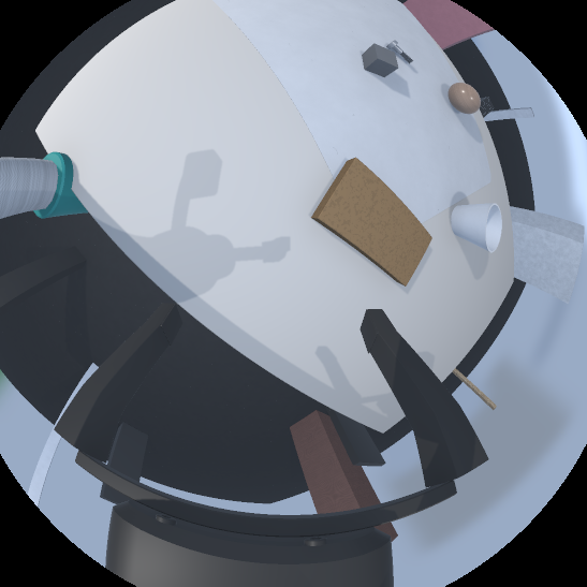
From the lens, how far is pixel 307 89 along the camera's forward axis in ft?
0.527

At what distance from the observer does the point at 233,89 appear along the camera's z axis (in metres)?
0.144

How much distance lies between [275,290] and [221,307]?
6.9cm

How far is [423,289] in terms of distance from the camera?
31.4cm

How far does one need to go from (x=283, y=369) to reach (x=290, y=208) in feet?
0.740

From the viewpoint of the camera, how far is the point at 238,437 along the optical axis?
1678 millimetres

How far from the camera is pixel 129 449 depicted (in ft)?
3.687

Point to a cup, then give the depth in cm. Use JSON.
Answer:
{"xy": [475, 222], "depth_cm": 22.1}

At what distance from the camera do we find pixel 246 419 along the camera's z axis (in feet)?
5.183

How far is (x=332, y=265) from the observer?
0.254 meters

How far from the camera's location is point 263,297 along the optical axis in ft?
0.814

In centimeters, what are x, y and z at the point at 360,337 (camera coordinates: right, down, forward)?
(10.6, 7.0, 31.3)

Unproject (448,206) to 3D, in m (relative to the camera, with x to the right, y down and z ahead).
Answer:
(0.268, -0.149, 0.266)

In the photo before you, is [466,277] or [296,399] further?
[296,399]

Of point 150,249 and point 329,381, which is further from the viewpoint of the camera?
point 329,381

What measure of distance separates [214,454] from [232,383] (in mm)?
1319

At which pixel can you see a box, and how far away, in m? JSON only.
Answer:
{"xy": [373, 221], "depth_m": 0.220}

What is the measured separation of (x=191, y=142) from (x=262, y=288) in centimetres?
19.0

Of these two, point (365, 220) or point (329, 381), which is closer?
point (365, 220)
